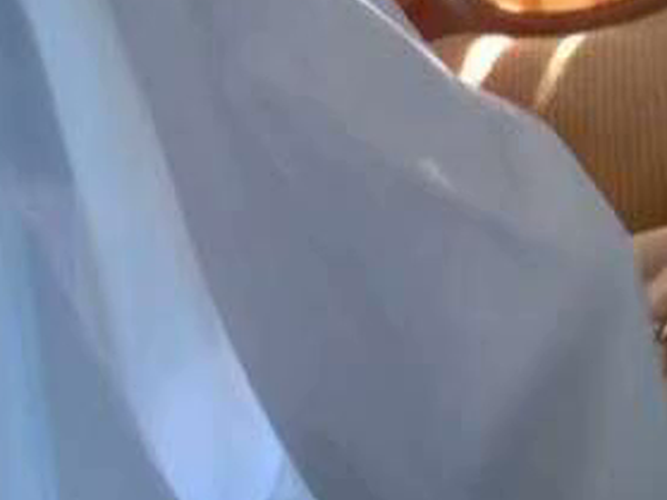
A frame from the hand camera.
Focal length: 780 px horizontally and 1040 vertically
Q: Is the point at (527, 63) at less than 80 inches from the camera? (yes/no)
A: Yes.
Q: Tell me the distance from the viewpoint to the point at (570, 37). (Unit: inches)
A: 61.9 inches.
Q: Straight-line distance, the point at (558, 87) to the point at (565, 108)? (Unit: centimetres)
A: 4.4 centimetres.
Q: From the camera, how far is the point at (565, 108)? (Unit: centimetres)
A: 150.7 centimetres.
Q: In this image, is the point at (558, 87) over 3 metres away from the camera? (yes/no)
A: No.
